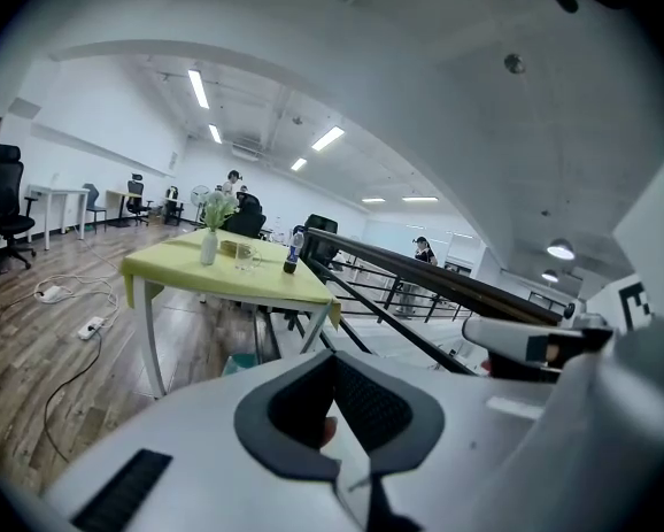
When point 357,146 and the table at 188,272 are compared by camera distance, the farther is point 357,146.
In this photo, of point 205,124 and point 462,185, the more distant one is point 205,124.
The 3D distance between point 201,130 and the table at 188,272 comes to 6.7 meters.
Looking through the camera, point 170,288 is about 1.4 meters away.
